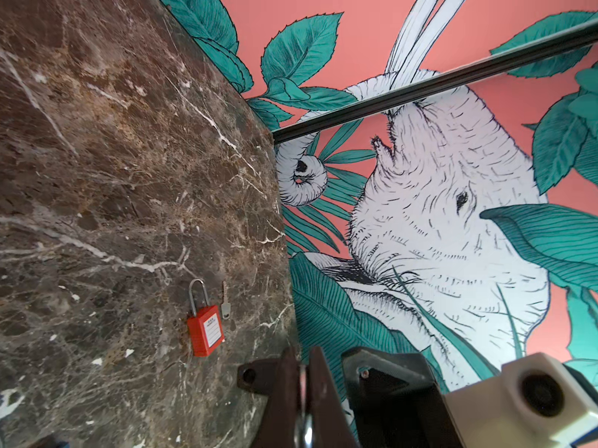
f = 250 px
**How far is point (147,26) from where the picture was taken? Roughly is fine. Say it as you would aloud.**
Thirty-four centimetres.

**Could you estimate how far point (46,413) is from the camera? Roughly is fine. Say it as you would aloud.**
Eighteen centimetres.

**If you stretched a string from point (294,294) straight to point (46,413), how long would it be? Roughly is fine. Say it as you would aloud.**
Sixty-two centimetres.

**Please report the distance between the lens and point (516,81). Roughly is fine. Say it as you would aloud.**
Sixty-five centimetres.

